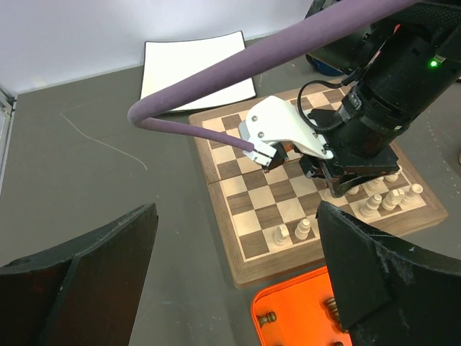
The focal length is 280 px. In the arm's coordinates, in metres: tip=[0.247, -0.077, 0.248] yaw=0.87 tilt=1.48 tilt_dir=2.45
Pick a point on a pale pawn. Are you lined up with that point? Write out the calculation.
Pale pawn: pixel (301, 232)
Spot straight below the gripper: (236, 209)
Offset right in the picture ≈ 0.065 m
Offset up in the picture ≈ 0.064 m (as if seen from straight overhead; perspective puts the point's pixel below the landing spot)
Picture right, in the arm's axes = (cos(yaw), sin(yaw)) = (cos(0.87), sin(0.87)) = (0.645, 0.764)
Picture up, in the arm's axes = (-sin(yaw), cos(yaw)) = (-0.764, 0.645)
Move = offset right * picture right + offset up * picture up = 0.065 * (0.645, 0.764) + 0.064 * (-0.764, 0.645) = (-0.007, 0.091) m
New position = tip + move = (0.247, -0.077) + (-0.007, 0.091) = (0.240, 0.014) m
Length of the move = sqrt((-0.007)^2 + 0.091^2) = 0.091 m
Lined up (within 0.02 m)? 0.091 >= 0.02, so no
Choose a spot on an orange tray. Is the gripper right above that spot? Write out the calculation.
Orange tray: pixel (305, 324)
Spot straight below the gripper: (236, 209)
Offset right in the picture ≈ 0.064 m
Offset up in the picture ≈ -0.027 m
Picture right, in the arm's axes = (cos(yaw), sin(yaw)) = (cos(0.87), sin(0.87)) = (0.645, 0.764)
Picture up, in the arm's axes = (-sin(yaw), cos(yaw)) = (-0.764, 0.645)
Move = offset right * picture right + offset up * picture up = 0.064 * (0.645, 0.764) + (-0.027) * (-0.764, 0.645) = (0.062, 0.031) m
New position = tip + move = (0.247, -0.077) + (0.062, 0.031) = (0.309, -0.046) m
Length of the move = sqrt(0.062^2 + 0.031^2) = 0.069 m
Lined up (within 0.02 m)? 0.069 >= 0.02, so no
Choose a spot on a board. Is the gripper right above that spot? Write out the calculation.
Board: pixel (253, 201)
Spot straight below the gripper: (236, 209)
Offset right in the picture ≈ 0.011 m
Offset up in the picture ≈ 0.119 m
Picture right, in the arm's axes = (cos(yaw), sin(yaw)) = (cos(0.87), sin(0.87)) = (0.645, 0.764)
Picture up, in the arm's axes = (-sin(yaw), cos(yaw)) = (-0.764, 0.645)
Move = offset right * picture right + offset up * picture up = 0.011 * (0.645, 0.764) + 0.119 * (-0.764, 0.645) = (-0.084, 0.085) m
New position = tip + move = (0.247, -0.077) + (-0.084, 0.085) = (0.163, 0.008) m
Length of the move = sqrt((-0.084)^2 + 0.085^2) = 0.120 m
Lined up (within 0.02 m)? 0.120 >= 0.02, so no
